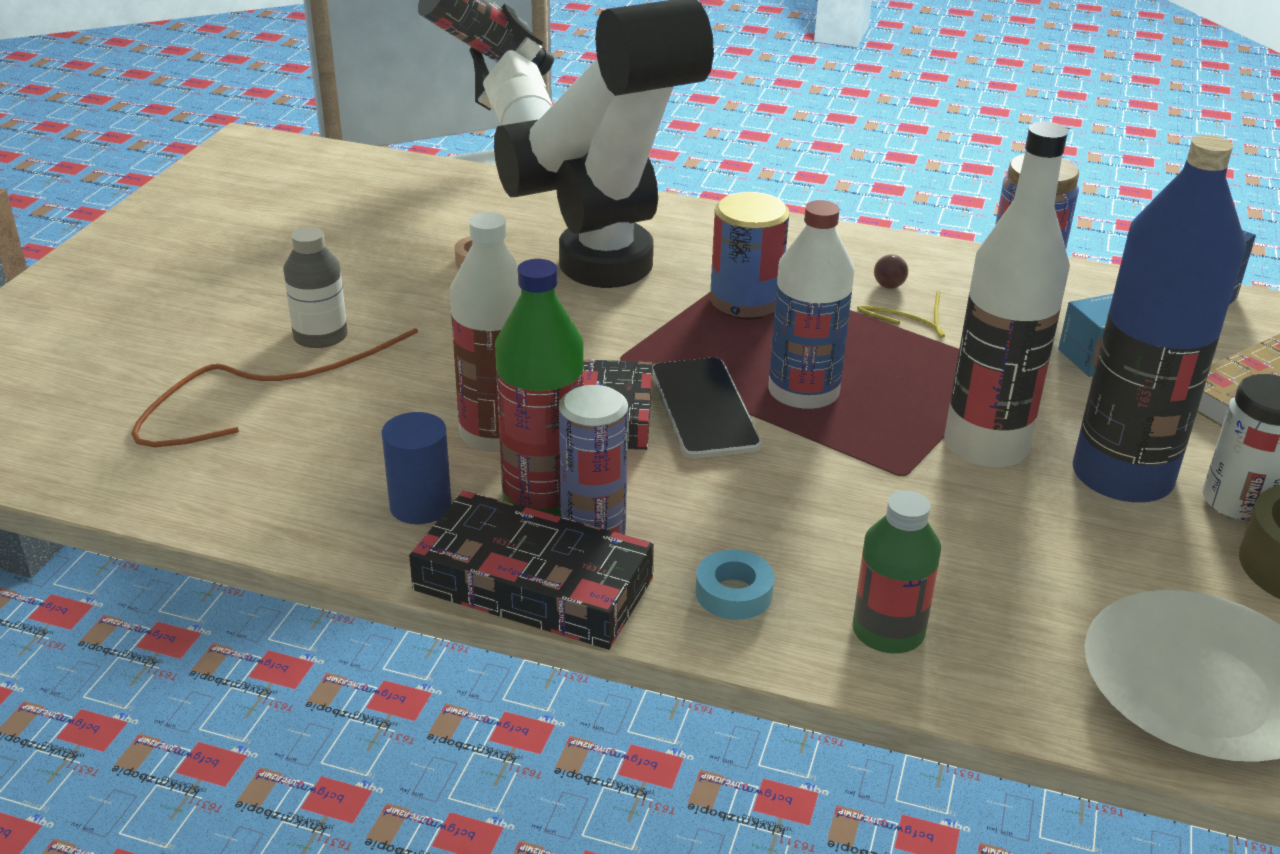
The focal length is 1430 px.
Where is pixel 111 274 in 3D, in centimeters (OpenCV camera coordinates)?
(-55.8, -16.1, 150.5)

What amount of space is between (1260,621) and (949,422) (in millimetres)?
312

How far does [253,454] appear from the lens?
1.252 meters

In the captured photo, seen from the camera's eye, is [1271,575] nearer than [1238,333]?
Yes

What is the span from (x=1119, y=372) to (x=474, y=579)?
0.548 m

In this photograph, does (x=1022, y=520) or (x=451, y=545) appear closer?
(x=451, y=545)

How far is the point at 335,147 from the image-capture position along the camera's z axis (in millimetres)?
1772

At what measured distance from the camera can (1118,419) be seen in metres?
1.183

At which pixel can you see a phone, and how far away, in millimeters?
(705,408), 1305 millimeters

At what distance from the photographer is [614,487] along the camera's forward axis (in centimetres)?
111.4

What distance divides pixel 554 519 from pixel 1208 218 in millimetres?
551

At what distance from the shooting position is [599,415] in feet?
3.531

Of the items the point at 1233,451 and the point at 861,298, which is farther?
the point at 861,298

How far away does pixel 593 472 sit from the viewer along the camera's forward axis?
1098 millimetres

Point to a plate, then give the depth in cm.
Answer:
(1191, 671), 104.9 cm

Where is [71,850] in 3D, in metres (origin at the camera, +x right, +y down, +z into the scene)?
(-0.751, 0.560, 1.883)

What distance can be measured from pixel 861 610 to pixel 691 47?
1.749 feet

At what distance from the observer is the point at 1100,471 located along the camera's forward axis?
121.8cm

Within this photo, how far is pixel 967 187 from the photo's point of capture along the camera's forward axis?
355.8 cm
